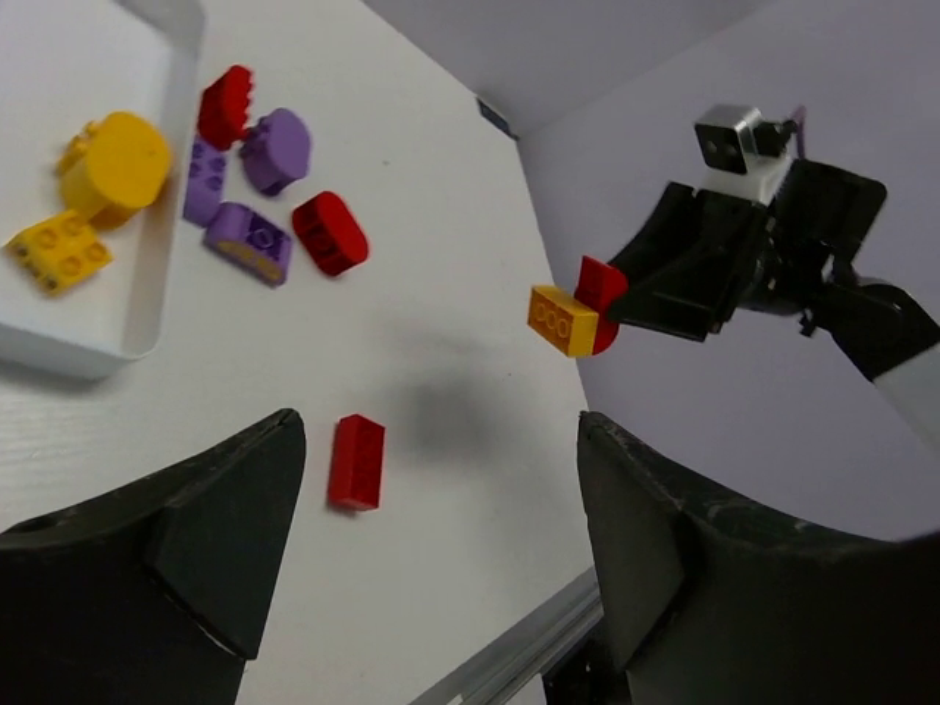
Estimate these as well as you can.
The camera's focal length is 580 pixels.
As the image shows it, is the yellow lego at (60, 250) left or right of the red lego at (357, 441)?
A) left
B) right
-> A) left
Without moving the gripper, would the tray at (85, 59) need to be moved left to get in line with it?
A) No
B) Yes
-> A) No
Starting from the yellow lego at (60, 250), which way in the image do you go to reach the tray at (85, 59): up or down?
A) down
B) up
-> B) up
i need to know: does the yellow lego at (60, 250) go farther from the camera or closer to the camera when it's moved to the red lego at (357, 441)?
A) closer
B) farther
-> B) farther
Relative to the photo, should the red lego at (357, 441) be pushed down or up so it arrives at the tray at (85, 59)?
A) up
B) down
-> A) up
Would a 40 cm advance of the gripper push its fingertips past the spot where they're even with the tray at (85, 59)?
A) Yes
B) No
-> A) Yes
